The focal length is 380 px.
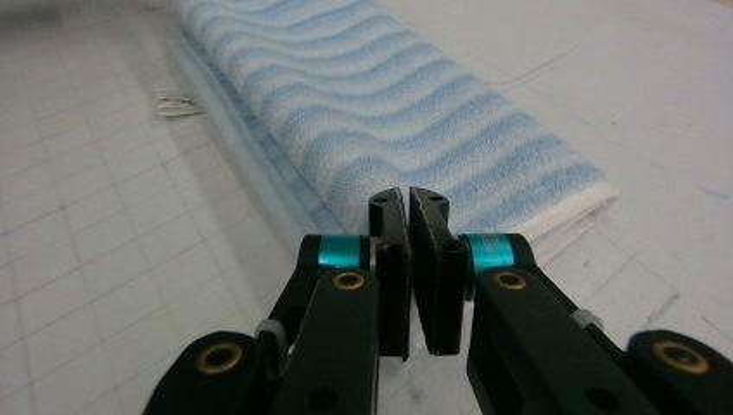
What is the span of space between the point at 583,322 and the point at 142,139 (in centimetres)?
22.4

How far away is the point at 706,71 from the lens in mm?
236

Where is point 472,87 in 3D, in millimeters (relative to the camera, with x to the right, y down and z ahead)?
(56, -62, 193)

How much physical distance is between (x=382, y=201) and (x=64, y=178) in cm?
18.3

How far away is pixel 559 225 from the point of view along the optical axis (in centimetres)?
15.2

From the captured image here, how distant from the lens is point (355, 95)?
0.624 feet

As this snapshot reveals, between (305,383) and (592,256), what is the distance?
0.154m

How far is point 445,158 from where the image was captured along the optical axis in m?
0.173

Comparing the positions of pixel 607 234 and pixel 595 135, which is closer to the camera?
pixel 607 234

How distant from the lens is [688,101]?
0.718 feet

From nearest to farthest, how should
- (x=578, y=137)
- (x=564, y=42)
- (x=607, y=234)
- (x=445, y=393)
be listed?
(x=445, y=393) < (x=607, y=234) < (x=578, y=137) < (x=564, y=42)

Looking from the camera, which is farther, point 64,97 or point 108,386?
point 64,97

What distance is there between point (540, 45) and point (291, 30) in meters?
0.164

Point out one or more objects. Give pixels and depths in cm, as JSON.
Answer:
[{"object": "striped towel", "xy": [381, 102], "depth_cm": 20.0}, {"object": "small white label", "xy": [175, 102], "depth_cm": 22.3}]

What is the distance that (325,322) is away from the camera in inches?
2.28

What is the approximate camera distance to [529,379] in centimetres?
5.1

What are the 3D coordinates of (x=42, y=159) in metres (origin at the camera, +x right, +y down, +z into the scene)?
(-0.174, -0.026, 0.201)

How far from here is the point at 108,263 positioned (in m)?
0.162
